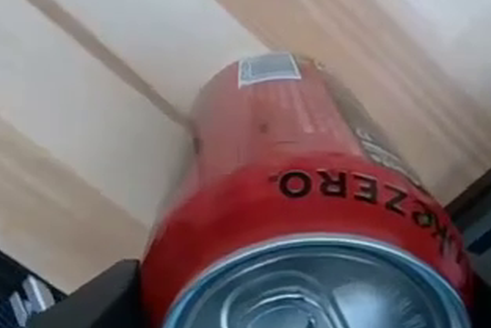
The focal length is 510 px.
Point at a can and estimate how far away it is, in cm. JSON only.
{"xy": [308, 295], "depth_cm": 8.1}
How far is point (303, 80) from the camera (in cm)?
12.9
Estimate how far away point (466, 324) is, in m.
0.081
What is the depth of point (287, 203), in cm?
7.9
